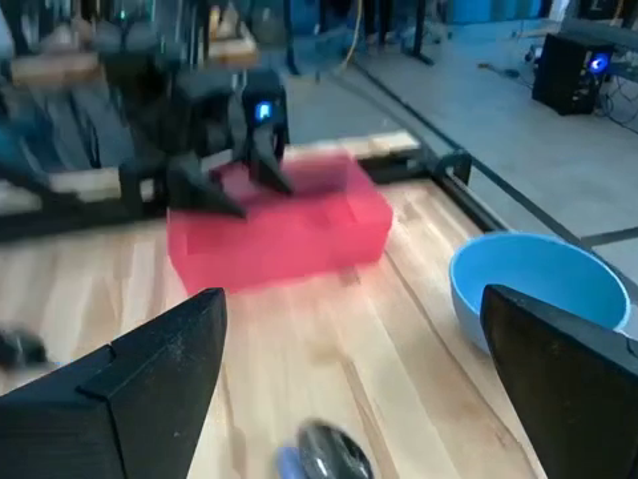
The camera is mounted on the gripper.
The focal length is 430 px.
**In this picture, how far from the camera is the point at x=390, y=120?
Options: 315.8 cm | 820.2 cm | 508.9 cm | 1321.8 cm**
315.8 cm

**How far do you reckon the point at x=32, y=410 is from the point at x=525, y=339?
Options: 9.1 cm | 4.2 cm**
9.1 cm

**What is the depth value of the point at x=525, y=339?
Options: 6.3 cm | 9.5 cm**
9.5 cm

**Please report the distance between the lens and the point at x=372, y=155.
Options: 144.4 cm | 73.4 cm | 37.4 cm**
73.4 cm

**Let me know the depth of the point at x=404, y=72.
Options: 413.6 cm | 843.6 cm**
413.6 cm

**Compared with the point at x=32, y=410, is the point at x=47, y=89 closer to the camera?
Options: No | Yes**
No

**I'm wondering how far the point at x=372, y=155 is from the point at x=390, y=120.
Options: 28.7 cm | 256.7 cm | 123.7 cm | 59.6 cm**
256.7 cm

**I need the actual distance from the point at x=404, y=72 to the point at x=318, y=242, not the on-screen one.
Options: 1609.2 cm | 408.2 cm | 810.5 cm**
408.2 cm

